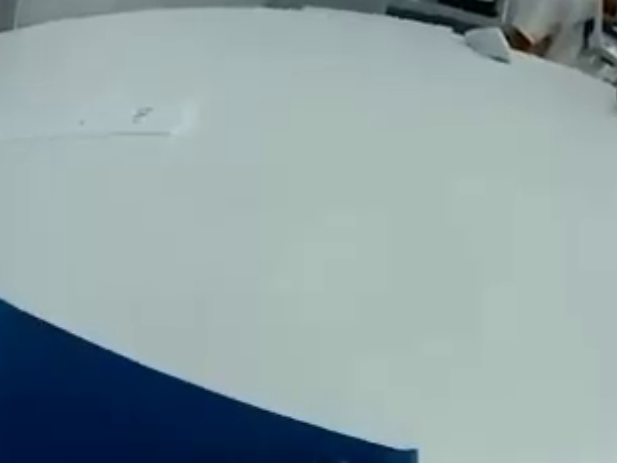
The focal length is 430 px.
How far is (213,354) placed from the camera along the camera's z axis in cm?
14.9

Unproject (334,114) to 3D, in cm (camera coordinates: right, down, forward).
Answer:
(2.1, -9.5, 33.6)

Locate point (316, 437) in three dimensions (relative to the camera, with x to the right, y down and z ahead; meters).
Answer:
(0.002, 0.065, 0.125)

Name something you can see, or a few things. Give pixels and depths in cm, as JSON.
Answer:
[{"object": "white table", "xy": [464, 239], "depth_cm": 21.9}]

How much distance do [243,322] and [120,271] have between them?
6.4 centimetres

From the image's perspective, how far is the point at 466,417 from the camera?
0.135m

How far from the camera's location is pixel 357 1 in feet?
5.054

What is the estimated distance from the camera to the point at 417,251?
20.6cm

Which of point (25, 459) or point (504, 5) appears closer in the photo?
point (25, 459)

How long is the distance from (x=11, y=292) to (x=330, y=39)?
53.6cm

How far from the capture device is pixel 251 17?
684 mm

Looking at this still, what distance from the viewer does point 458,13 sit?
1705 millimetres

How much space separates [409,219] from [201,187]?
0.117 m

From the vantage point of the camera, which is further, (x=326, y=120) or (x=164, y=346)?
(x=326, y=120)

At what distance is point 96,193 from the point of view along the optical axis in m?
0.226

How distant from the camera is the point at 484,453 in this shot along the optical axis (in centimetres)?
12.3

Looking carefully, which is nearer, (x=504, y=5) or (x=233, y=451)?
(x=233, y=451)

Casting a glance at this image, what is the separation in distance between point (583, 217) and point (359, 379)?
219 mm
